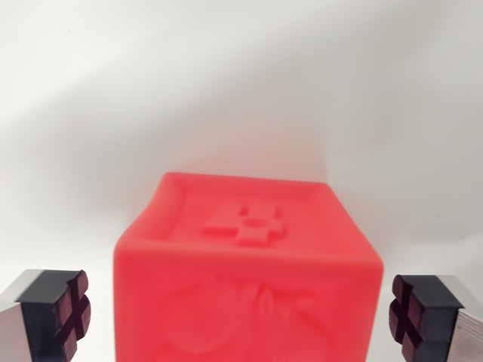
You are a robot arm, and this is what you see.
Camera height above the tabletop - 11.8 centimeters
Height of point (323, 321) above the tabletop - 4.8 centimeters
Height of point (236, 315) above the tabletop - 4.9 centimeters
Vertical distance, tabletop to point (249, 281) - 4.8 centimeters
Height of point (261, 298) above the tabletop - 4.9 centimeters
